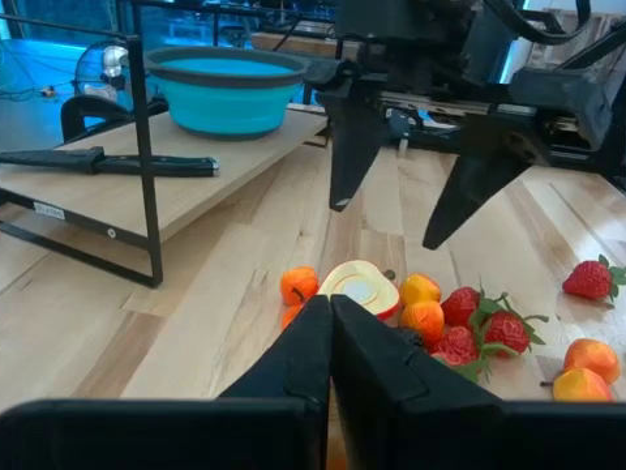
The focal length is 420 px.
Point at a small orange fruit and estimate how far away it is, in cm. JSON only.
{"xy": [421, 319], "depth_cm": 29.6}
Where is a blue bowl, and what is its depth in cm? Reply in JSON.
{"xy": [228, 86], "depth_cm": 44.8}
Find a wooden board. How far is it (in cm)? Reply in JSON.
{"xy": [103, 197], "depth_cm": 36.2}
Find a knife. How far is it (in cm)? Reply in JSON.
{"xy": [86, 161], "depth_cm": 39.4}
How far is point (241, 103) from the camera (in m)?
0.468
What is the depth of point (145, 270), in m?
0.353
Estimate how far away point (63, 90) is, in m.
3.421
